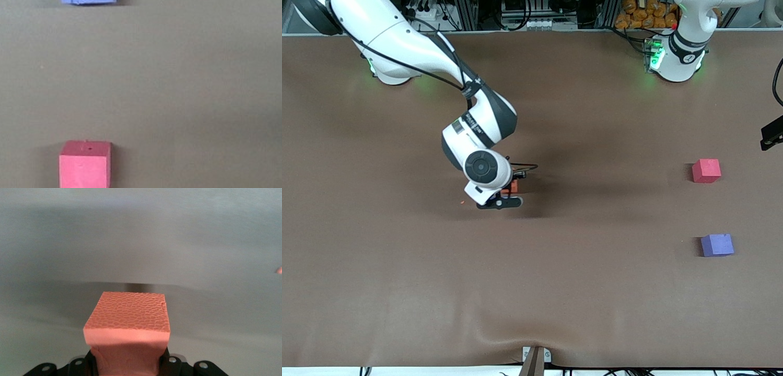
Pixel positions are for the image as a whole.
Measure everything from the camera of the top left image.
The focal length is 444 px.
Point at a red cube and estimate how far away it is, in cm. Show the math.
Position in the image: (83, 170)
Opposite edges: (58, 169), (110, 171)
Size in the image = sqrt((110 - 58)^2 + (171 - 169)^2) = 52 px
Physical size ≈ 6.6 cm
Distance from the camera = focal length * physical size / size in the image = 444 * 6.6 / 52 = 56.4 cm
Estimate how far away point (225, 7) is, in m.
0.56
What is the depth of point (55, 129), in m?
0.61
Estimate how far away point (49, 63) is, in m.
0.59
